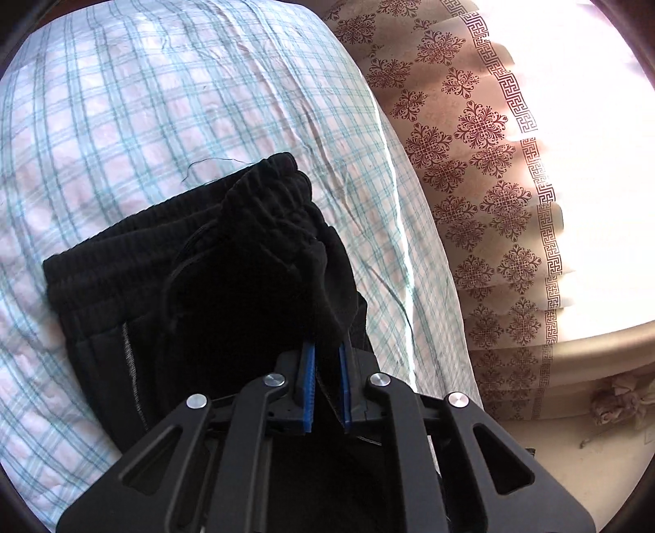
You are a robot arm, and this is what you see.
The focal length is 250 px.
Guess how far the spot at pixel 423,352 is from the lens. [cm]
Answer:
41.2
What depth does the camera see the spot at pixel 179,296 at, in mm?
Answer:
129
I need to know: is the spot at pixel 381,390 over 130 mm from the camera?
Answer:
Nope
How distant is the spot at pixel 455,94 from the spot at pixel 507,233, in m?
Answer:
0.439
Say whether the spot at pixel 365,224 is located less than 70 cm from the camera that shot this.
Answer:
Yep
